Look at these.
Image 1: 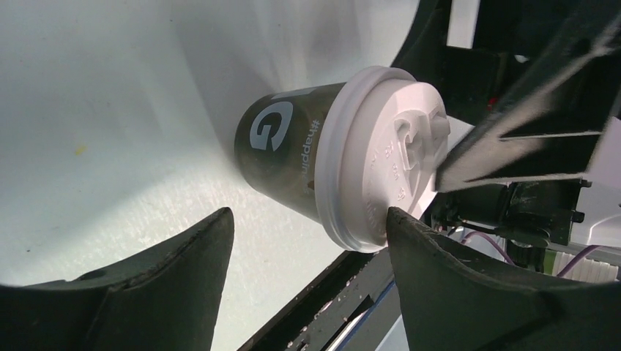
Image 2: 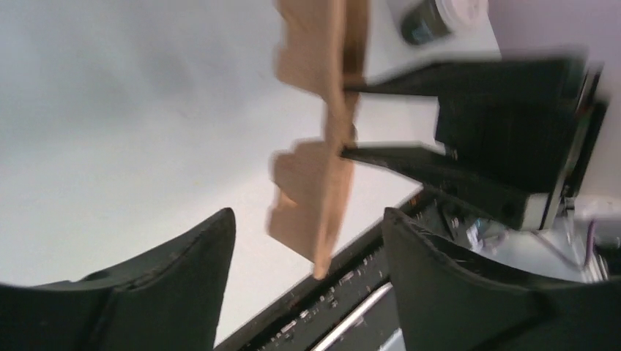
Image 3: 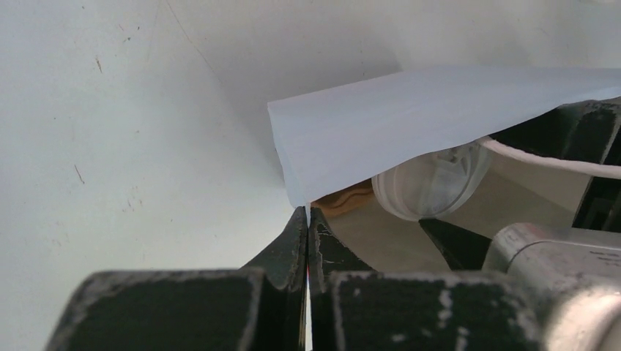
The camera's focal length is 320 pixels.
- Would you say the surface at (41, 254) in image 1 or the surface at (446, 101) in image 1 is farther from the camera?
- the surface at (446, 101) in image 1
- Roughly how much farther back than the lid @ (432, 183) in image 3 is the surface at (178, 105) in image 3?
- 17.2 centimeters
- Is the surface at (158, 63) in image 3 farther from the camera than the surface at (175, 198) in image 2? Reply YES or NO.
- YES
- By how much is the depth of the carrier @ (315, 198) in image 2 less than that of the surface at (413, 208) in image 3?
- 4.4 centimeters
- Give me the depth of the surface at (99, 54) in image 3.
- 39.3 centimeters
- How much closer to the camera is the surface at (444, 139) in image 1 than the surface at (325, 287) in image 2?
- 25.0 centimeters
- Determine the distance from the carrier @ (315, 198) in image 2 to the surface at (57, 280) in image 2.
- 26.0 centimeters
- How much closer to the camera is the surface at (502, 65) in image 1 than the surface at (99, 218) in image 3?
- 17.4 centimeters
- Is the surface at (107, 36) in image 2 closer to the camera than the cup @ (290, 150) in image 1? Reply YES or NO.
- NO
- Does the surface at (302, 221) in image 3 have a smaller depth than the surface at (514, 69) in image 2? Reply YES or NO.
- YES
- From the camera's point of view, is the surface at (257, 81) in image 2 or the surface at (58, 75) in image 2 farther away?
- the surface at (257, 81) in image 2
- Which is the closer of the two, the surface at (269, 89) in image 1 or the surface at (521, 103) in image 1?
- the surface at (521, 103) in image 1
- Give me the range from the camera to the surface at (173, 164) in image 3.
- 38.7 centimeters
